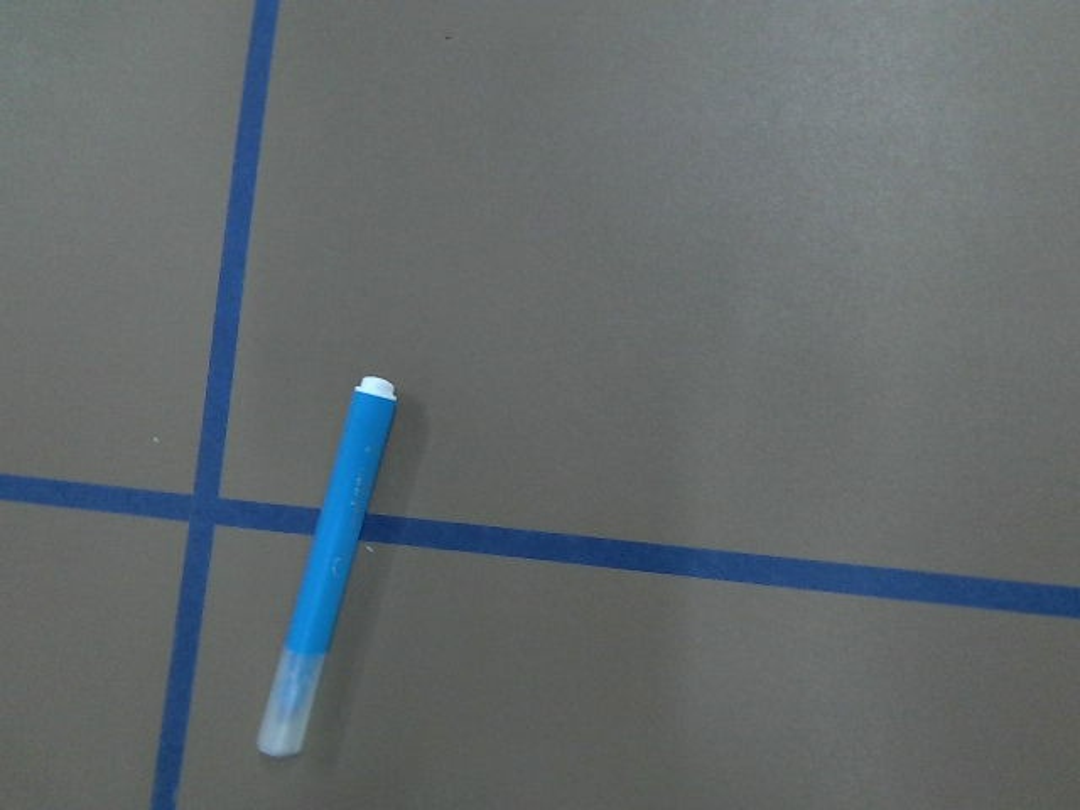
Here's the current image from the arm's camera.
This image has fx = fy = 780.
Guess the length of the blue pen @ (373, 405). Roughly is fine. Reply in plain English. About 13 cm, I think.
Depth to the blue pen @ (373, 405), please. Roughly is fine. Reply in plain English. The depth is 27 cm.
